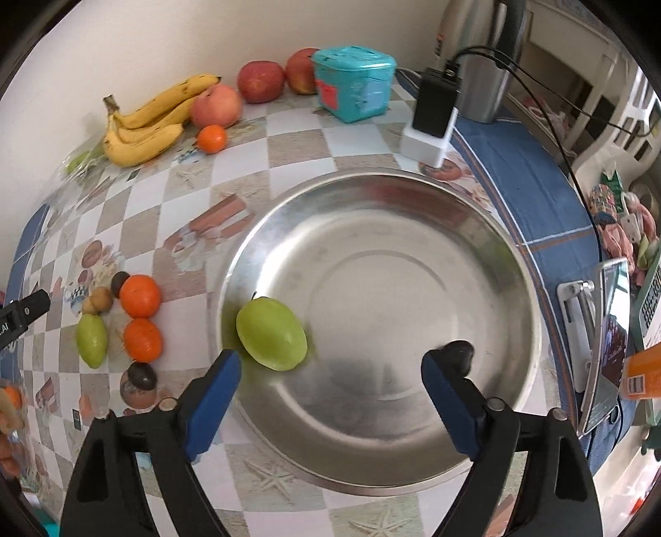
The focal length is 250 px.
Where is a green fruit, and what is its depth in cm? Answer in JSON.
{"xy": [272, 334], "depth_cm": 14.6}
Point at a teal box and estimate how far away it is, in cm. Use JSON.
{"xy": [354, 77], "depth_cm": 20.0}
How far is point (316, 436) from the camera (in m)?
0.146
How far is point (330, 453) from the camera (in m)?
0.135
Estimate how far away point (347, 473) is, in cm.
12.1
